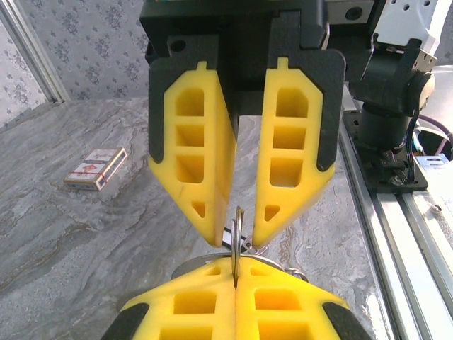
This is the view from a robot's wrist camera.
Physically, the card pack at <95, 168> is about 4 in in length.
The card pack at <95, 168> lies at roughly 17 in from the camera.
